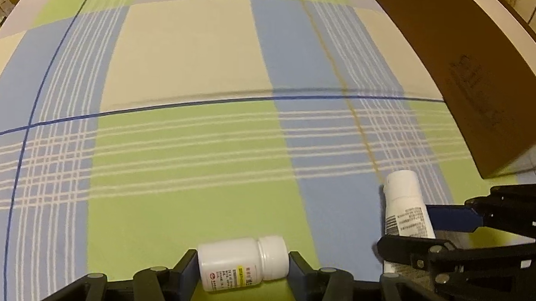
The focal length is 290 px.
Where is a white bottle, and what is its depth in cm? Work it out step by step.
Pixel: (231, 264)
Edges: (199, 268), (288, 255)
Size in pixels = √((288 − 199)² + (268 − 255)²) = 90 px
Physical size ≈ 4.6 cm
Depth = focal length × physical size ÷ size in pixels = 290 × 4.6 ÷ 90 = 14.8 cm
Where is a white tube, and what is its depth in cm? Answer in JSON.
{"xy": [407, 218], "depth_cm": 16.7}
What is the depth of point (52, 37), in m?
0.249
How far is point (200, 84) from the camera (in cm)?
23.3
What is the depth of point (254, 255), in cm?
14.4
